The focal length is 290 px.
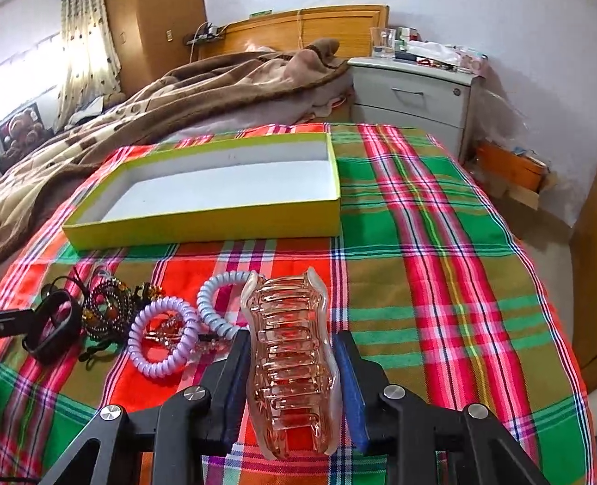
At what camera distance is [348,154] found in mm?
338

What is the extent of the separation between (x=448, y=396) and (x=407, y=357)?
0.034 meters

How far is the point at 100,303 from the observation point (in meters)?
0.171

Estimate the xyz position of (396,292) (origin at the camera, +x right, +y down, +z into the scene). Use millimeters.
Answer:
(64, 32, 176)

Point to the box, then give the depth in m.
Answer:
[210, 225], 0.216 m

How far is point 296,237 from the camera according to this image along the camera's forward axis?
224 mm

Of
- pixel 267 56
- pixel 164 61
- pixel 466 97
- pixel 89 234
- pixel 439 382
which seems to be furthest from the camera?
pixel 164 61

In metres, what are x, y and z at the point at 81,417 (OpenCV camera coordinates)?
(-0.133, 0.104, 0.110)

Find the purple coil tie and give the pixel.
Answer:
[162, 343]

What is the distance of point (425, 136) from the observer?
0.386m

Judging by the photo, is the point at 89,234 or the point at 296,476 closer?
the point at 296,476

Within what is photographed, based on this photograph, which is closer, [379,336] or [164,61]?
[379,336]

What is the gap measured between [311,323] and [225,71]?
146.5 centimetres

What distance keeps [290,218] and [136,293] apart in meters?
0.125

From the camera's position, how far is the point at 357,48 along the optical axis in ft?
3.489

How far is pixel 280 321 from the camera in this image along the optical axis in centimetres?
10.9

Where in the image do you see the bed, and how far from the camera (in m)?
[155, 101], 0.962 m

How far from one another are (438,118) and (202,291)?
0.852 meters

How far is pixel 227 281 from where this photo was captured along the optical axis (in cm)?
17.7

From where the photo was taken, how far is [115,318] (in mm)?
160
